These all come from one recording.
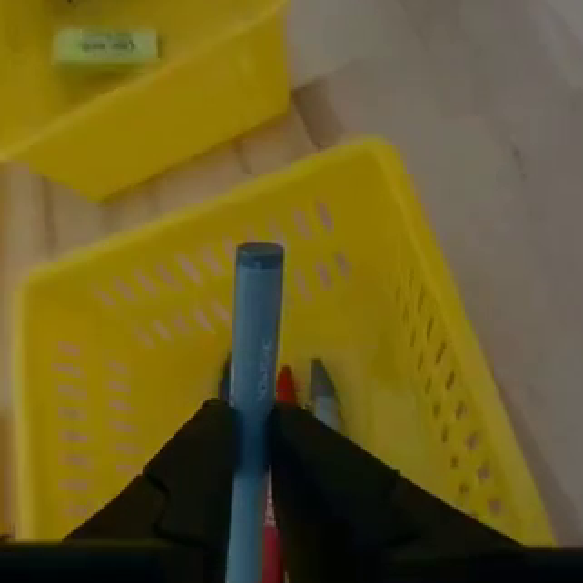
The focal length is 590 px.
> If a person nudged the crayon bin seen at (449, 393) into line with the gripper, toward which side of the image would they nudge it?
Left.
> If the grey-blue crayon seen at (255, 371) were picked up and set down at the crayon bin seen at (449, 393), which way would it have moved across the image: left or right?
Right.
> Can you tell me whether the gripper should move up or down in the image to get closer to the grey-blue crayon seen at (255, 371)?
Up.
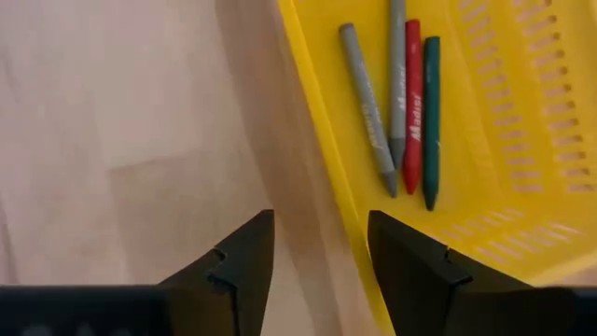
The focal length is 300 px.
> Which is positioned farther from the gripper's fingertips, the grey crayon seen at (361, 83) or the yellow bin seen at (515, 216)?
The yellow bin.
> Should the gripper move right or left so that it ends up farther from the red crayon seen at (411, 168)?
Left.
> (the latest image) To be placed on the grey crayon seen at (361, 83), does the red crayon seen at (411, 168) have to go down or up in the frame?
Up.
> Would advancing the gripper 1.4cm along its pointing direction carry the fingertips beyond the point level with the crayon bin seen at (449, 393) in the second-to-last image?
No.
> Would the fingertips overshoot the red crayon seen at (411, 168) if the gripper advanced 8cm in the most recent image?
Yes.
